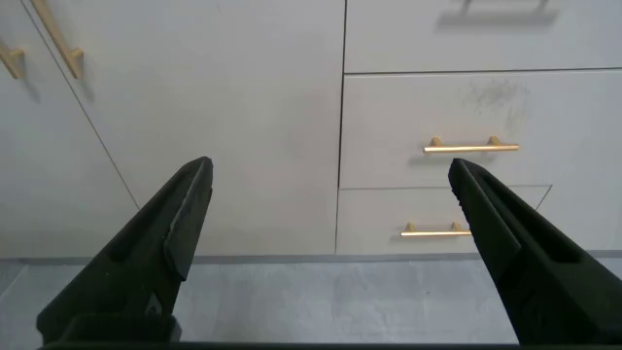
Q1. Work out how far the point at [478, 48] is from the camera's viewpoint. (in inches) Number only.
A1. 17.1

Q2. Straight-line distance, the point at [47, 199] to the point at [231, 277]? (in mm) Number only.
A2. 426

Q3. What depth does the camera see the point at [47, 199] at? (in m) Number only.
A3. 0.663

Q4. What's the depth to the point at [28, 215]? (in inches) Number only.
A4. 27.5

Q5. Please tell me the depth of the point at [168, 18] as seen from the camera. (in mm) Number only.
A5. 413

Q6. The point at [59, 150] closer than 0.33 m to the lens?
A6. No.

